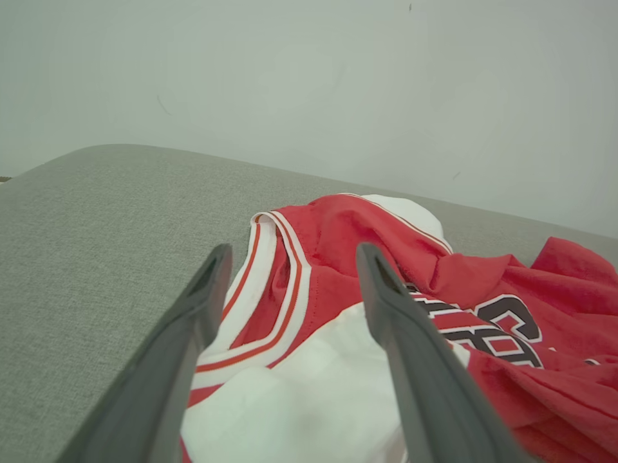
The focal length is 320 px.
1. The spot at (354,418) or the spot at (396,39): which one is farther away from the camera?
spot at (396,39)
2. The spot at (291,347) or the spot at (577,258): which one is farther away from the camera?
spot at (577,258)
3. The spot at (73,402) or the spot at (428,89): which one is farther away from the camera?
spot at (428,89)
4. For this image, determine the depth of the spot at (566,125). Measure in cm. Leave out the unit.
55.9
